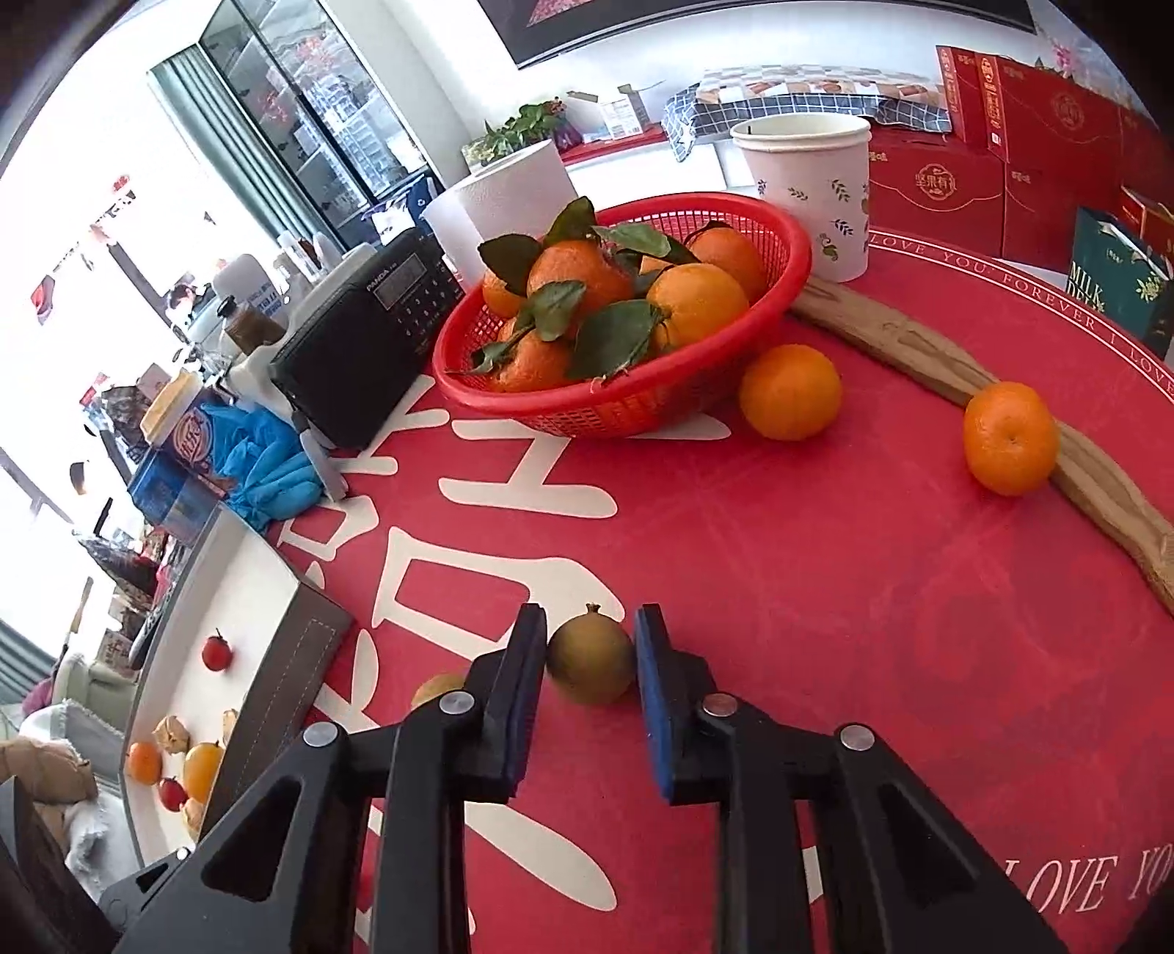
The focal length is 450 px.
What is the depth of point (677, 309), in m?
0.126
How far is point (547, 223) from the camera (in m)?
0.250
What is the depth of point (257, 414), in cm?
26.5
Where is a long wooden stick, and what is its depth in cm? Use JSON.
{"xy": [907, 346], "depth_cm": 14.0}
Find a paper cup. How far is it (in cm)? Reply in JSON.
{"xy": [808, 160], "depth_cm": 13.5}
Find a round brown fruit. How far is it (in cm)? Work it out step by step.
Position in the image: (588, 650)
Endpoints: (559, 626), (625, 692)
Apparent span = √((625 - 559)² + (692 - 626)²) = 93 px
Physical span ≈ 2.5 cm
Distance from the camera = focal length · physical span / apparent span = 450 · 2.5 / 93 = 12.1 cm
